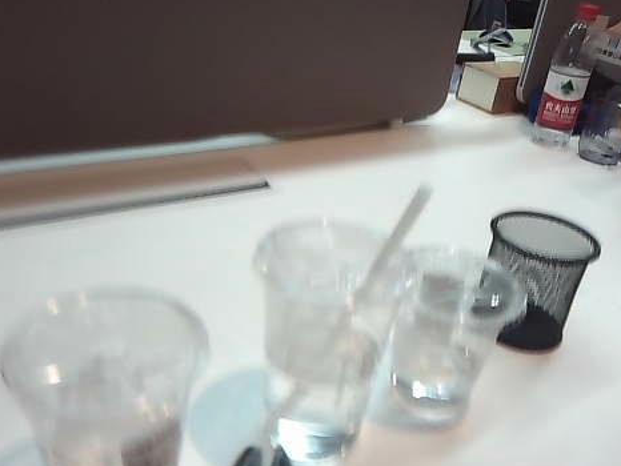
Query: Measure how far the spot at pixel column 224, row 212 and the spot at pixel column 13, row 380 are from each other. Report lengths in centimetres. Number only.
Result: 43.6
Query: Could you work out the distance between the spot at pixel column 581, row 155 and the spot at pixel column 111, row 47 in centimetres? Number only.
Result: 76.1
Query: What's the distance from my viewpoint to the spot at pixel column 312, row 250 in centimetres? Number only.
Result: 35.2
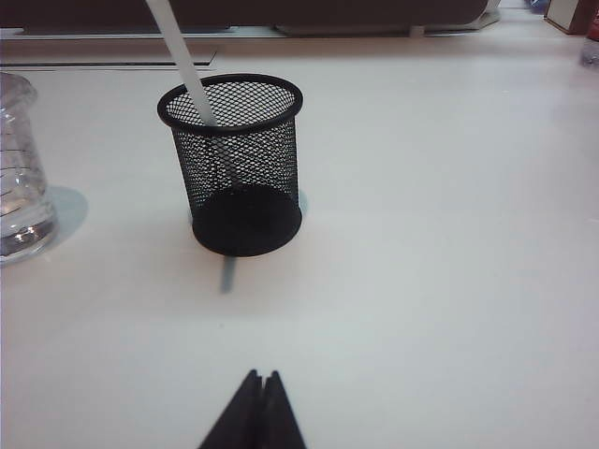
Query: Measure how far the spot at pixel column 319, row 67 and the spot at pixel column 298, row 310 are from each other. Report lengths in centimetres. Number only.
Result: 43.9
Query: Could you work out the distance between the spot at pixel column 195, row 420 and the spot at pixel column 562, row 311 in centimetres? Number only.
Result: 22.1
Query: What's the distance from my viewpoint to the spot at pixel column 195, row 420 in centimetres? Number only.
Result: 21.0
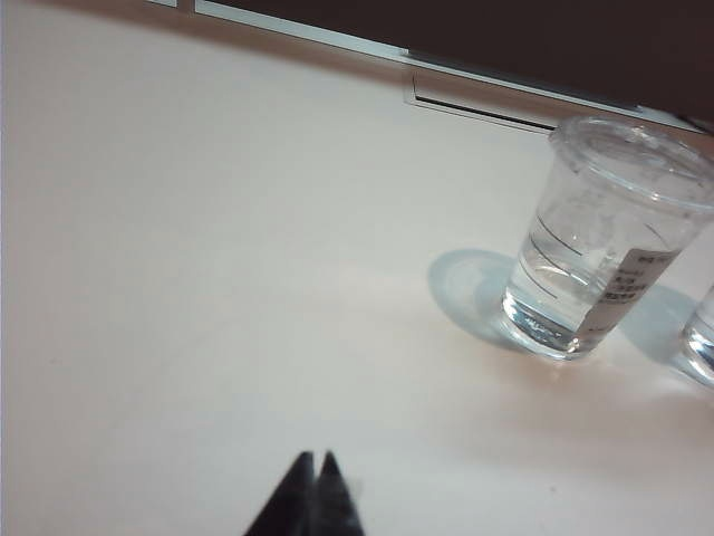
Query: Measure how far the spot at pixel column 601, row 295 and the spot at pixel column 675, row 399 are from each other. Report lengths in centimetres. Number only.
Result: 9.5
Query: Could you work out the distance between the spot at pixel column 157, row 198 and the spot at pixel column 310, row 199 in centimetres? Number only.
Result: 10.9
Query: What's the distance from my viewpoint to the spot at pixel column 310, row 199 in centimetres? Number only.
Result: 39.2
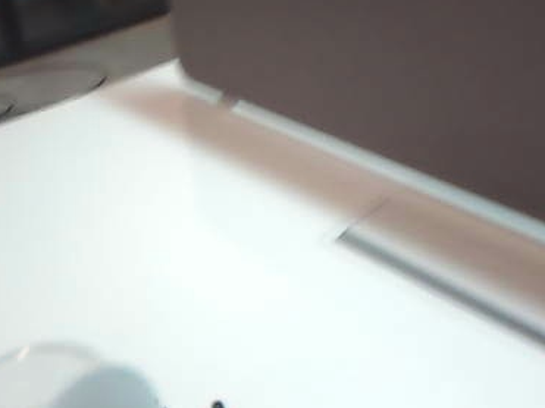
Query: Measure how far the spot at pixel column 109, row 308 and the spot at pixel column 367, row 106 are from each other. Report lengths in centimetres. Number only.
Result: 36.3
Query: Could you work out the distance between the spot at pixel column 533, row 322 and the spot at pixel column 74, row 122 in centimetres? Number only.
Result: 65.0
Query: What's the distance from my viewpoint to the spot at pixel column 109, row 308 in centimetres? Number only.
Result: 62.2
